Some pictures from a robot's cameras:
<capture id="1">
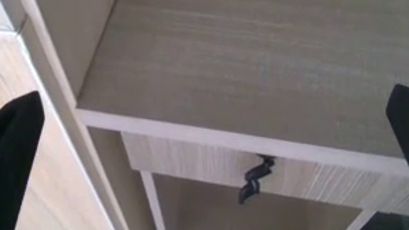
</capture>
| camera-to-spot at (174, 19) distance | 16.9 inches |
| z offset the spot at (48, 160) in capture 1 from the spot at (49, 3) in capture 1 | 5.7 inches |
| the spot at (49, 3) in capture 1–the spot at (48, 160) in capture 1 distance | 7.7 inches |
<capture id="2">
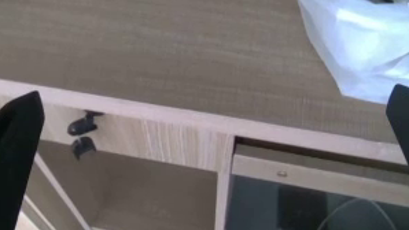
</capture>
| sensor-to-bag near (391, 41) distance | 13.1 inches |
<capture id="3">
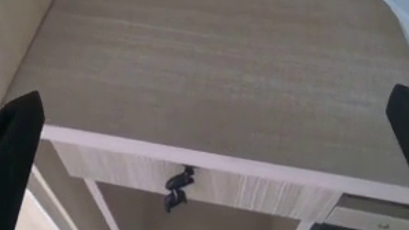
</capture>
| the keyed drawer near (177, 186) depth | 15.6 inches |
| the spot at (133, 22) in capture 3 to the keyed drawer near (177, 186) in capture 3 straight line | 6.5 inches |
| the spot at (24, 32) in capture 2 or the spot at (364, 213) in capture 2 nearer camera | the spot at (24, 32) in capture 2 |
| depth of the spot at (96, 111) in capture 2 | 16.7 inches |
